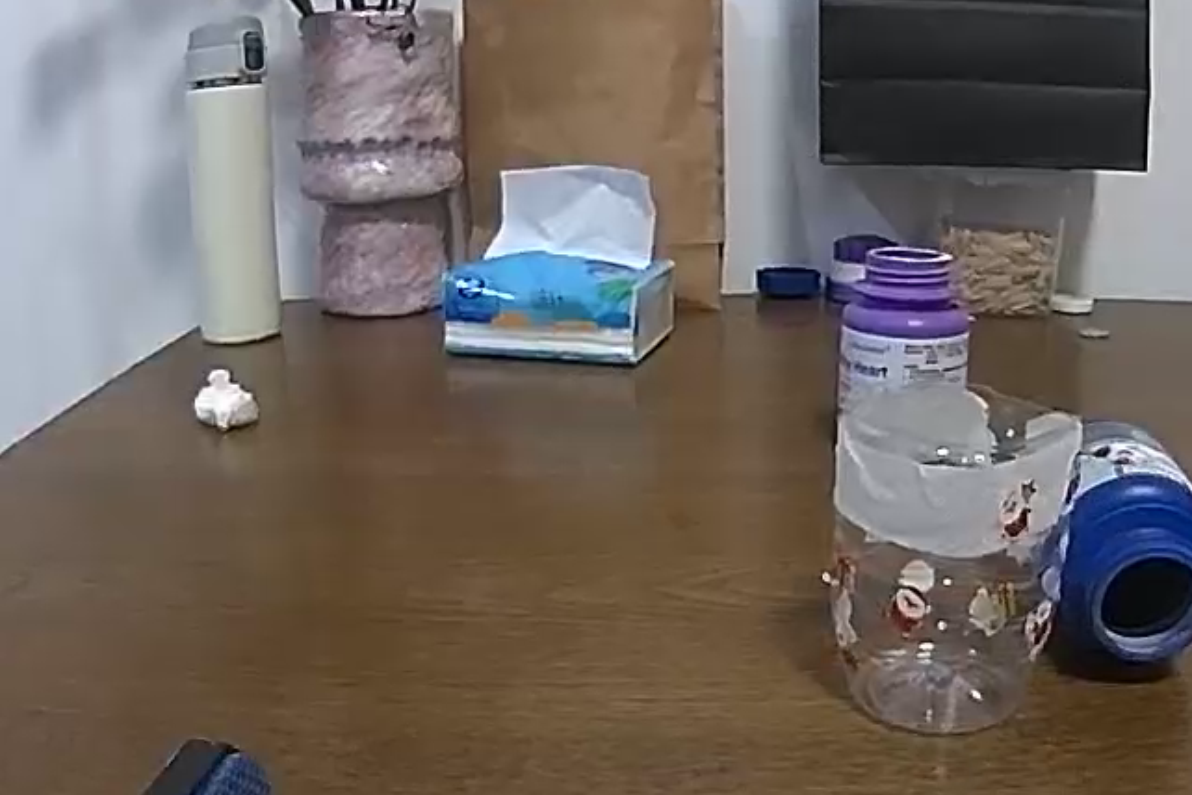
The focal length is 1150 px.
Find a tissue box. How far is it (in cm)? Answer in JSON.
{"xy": [530, 305], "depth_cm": 72.6}
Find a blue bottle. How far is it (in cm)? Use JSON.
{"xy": [1137, 556], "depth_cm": 34.3}
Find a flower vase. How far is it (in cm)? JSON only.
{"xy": [385, 78], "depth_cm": 79.9}
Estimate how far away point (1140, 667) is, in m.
0.368
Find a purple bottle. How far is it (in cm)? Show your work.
Location: (901, 322)
Edges: (842, 327), (970, 327)
Span in the image = 970 − 842 = 128 px
Real span ≈ 6.2 cm
Distance = focal length × real span / span in the image = 1150 × 6.2 / 128 = 55.7 cm
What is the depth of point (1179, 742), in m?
0.322
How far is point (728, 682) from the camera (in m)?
0.360
